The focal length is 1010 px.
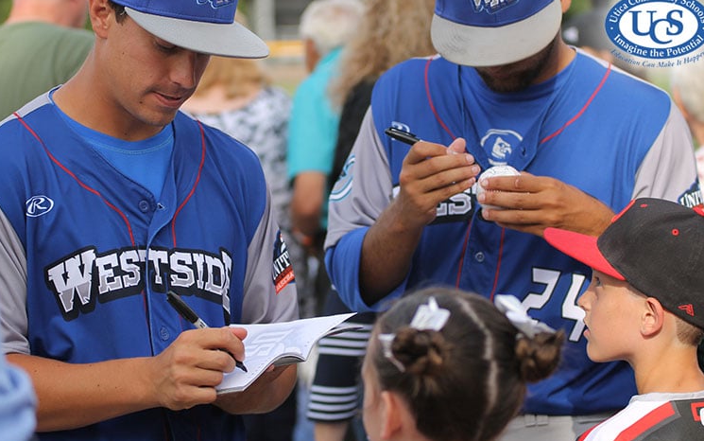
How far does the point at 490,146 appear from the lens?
2.90 m

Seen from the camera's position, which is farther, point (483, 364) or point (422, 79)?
point (422, 79)

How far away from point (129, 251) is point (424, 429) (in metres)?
0.82

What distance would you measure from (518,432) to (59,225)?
54.3 inches

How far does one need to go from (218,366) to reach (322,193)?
110 inches

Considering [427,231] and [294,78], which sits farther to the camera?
[294,78]

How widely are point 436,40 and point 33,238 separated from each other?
1.25m

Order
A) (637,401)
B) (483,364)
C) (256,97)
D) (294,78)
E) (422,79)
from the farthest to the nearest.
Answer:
(294,78) > (256,97) > (422,79) > (637,401) > (483,364)

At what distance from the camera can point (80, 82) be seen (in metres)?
2.51

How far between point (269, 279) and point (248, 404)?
1.14ft

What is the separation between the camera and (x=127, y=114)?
2505 mm

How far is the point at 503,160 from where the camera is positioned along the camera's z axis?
9.43 feet

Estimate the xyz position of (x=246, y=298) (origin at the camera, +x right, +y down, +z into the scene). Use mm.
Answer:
(-286, 211, 2726)

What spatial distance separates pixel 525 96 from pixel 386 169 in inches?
19.0

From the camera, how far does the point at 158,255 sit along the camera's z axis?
244cm

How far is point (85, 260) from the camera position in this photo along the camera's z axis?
2.35 meters

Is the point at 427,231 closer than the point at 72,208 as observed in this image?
No

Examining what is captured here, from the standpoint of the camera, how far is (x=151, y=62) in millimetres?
2422

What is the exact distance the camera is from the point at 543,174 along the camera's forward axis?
286 centimetres

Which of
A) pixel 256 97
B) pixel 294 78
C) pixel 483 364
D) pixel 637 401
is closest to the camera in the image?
pixel 483 364

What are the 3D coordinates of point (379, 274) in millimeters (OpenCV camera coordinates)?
(80, 160, 2968)

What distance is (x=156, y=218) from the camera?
8.07ft

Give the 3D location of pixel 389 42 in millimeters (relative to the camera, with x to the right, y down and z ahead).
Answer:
(159, -747, 4241)
